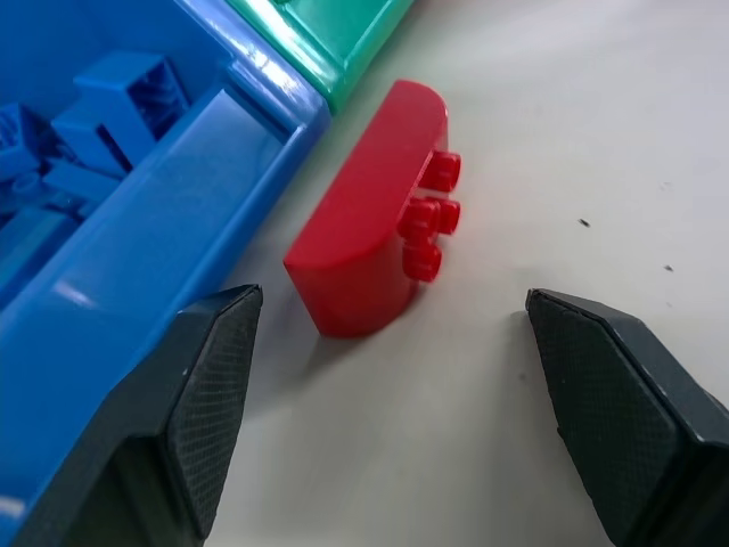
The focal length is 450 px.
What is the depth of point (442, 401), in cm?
9.7
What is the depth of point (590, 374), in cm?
7.6
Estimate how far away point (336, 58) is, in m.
0.13
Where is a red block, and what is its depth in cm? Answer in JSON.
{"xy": [370, 220], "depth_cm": 9.2}
